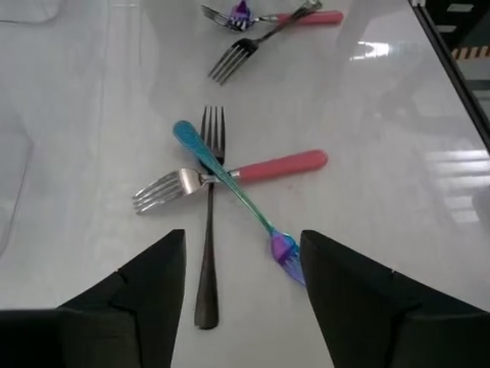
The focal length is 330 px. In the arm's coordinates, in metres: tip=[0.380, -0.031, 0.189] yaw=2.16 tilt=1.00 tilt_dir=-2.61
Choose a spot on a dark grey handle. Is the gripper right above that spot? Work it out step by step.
Dark grey handle: at (206, 308)
Where the gripper would land: (206, 356)
Error right in the picture ~ -0.002 m
Error up in the picture ~ 0.033 m
Picture right, in the arm's axes = (cos(yaw), sin(yaw)) = (cos(2.16), sin(2.16)) = (-0.556, 0.831)
Picture up, in the arm's axes = (-sin(yaw), cos(yaw)) = (-0.831, -0.556)
Move = error right * picture right + error up * picture up = -0.002 * (-0.556, 0.831) + 0.033 * (-0.831, -0.556) = (-0.026, -0.020) m
New position = tip + move = (0.380, -0.031) + (-0.026, -0.020) = (0.354, -0.051) m
Distance to move = sqrt((-0.026)**2 + (-0.020)**2) = 0.033 m
Lined up (within 0.02 m)? 0.033 >= 0.02, so no
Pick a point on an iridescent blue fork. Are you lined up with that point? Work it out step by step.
Iridescent blue fork: at (284, 245)
Where the gripper would land: (206, 356)
Error right in the picture ~ 0.065 m
Error up in the picture ~ 0.084 m
Picture right, in the arm's axes = (cos(yaw), sin(yaw)) = (cos(2.16), sin(2.16)) = (-0.556, 0.831)
Picture up, in the arm's axes = (-sin(yaw), cos(yaw)) = (-0.831, -0.556)
Move = error right * picture right + error up * picture up = 0.065 * (-0.556, 0.831) + 0.084 * (-0.831, -0.556) = (-0.106, 0.007) m
New position = tip + move = (0.380, -0.031) + (-0.106, 0.007) = (0.274, -0.024) m
Distance to move = sqrt((-0.106)**2 + 0.007**2) = 0.106 m
Lined up (within 0.02 m)? 0.106 >= 0.02, so no
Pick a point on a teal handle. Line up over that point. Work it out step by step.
Teal handle: at (186, 134)
Where the gripper would land: (206, 356)
Error right in the picture ~ -0.027 m
Error up in the picture ~ 0.185 m
Picture right, in the arm's axes = (cos(yaw), sin(yaw)) = (cos(2.16), sin(2.16)) = (-0.556, 0.831)
Picture up, in the arm's axes = (-sin(yaw), cos(yaw)) = (-0.831, -0.556)
Move = error right * picture right + error up * picture up = -0.027 * (-0.556, 0.831) + 0.185 * (-0.831, -0.556) = (-0.139, -0.125) m
New position = tip + move = (0.380, -0.031) + (-0.139, -0.125) = (0.241, -0.156) m
Distance to move = sqrt((-0.139)**2 + (-0.125)**2) = 0.187 m
Already lined up (within 0.02 m)? 0.187 >= 0.02, so no
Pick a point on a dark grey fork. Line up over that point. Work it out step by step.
Dark grey fork: at (213, 131)
Where the gripper would land: (206, 356)
Error right in the picture ~ 0.002 m
Error up in the picture ~ 0.206 m
Picture right, in the arm's axes = (cos(yaw), sin(yaw)) = (cos(2.16), sin(2.16)) = (-0.556, 0.831)
Picture up, in the arm's axes = (-sin(yaw), cos(yaw)) = (-0.831, -0.556)
Move = error right * picture right + error up * picture up = 0.002 * (-0.556, 0.831) + 0.206 * (-0.831, -0.556) = (-0.172, -0.113) m
New position = tip + move = (0.380, -0.031) + (-0.172, -0.113) = (0.208, -0.144) m
Distance to move = sqrt((-0.172)**2 + (-0.113)**2) = 0.206 m
Already lined up (within 0.02 m)? 0.206 >= 0.02, so no
